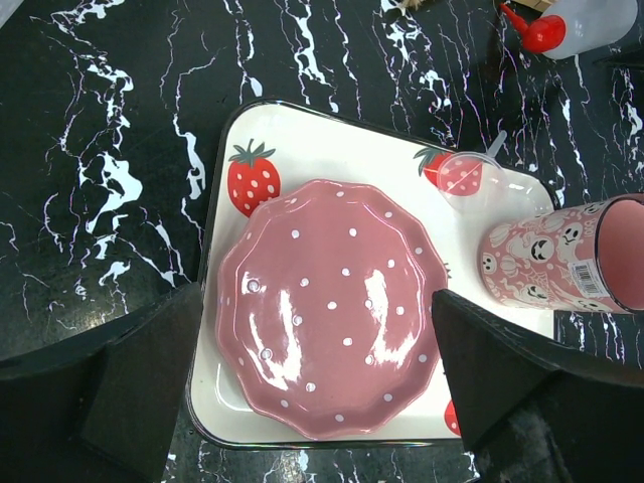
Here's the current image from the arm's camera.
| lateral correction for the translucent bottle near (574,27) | right |
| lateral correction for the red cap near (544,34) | right |
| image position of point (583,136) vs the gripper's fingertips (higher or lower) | higher |
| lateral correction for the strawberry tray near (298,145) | left |
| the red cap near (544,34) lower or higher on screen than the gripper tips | higher |
